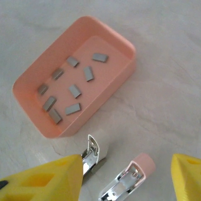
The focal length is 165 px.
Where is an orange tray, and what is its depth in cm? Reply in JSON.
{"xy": [117, 78], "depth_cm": 23.2}
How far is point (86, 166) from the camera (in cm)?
22.4
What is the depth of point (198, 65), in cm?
25.0
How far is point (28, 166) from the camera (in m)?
0.265
